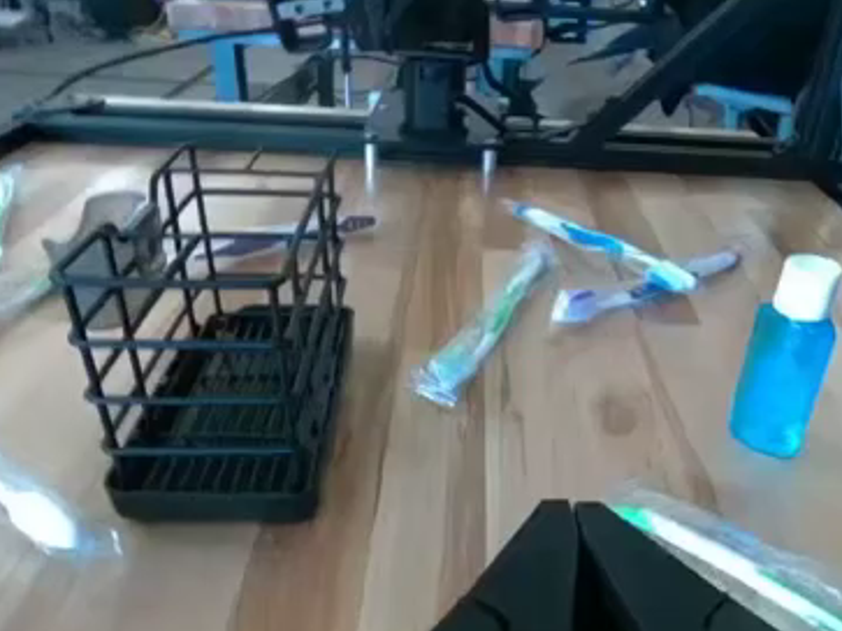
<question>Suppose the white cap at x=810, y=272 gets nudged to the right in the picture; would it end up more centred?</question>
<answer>No</answer>
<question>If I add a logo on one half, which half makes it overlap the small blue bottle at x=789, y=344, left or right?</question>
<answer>Right</answer>
